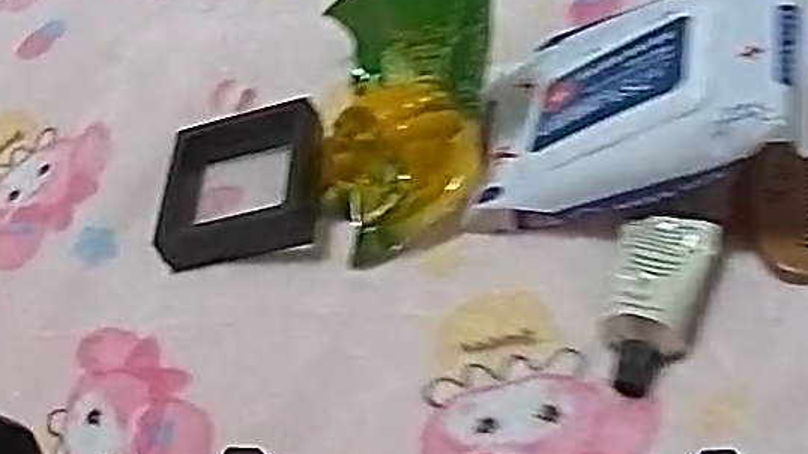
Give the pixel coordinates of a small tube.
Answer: (661, 292)
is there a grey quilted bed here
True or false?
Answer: false
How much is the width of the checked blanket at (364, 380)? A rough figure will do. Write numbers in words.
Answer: not in this picture
